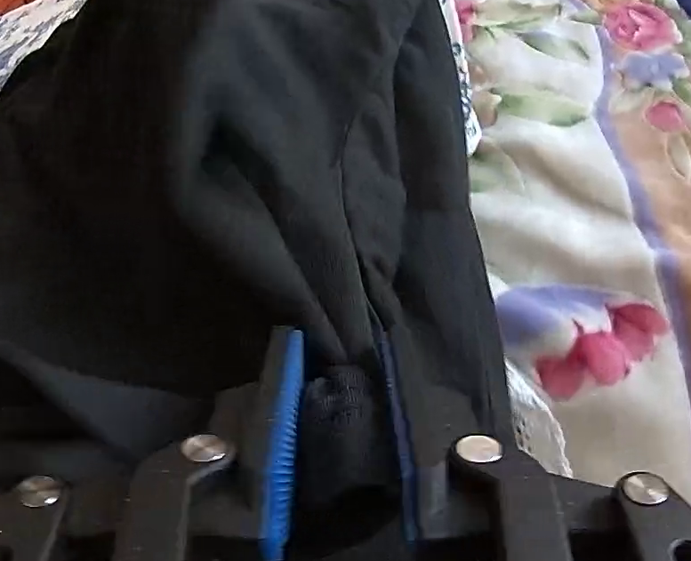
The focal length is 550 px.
Which would the camera see as farther away: the surface at x=490, y=331 or the surface at x=49, y=106?
The surface at x=49, y=106
How far does the camera sit from the surface at x=533, y=208?
Roughly 49.7 centimeters
Is the surface at x=220, y=172 or is the surface at x=409, y=438 the farther one from the camera?
The surface at x=220, y=172
I want to know how far the surface at x=662, y=127 is from the camera.
Roughly 51.4 centimeters
From the camera, how far is the surface at x=250, y=220?
Roughly 15.5 centimeters
Estimate how far the surface at x=220, y=172 lies from the surface at x=490, y=331 in the physical scene.
Roughly 9.5 centimeters
